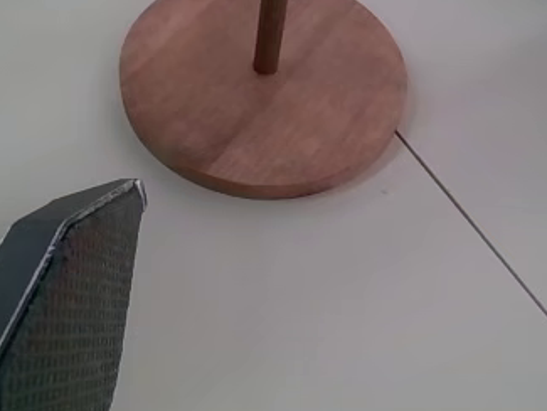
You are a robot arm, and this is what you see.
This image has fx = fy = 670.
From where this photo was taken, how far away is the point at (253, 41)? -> 350 mm
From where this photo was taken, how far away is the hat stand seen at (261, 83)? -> 336 mm
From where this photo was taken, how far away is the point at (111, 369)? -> 90 mm
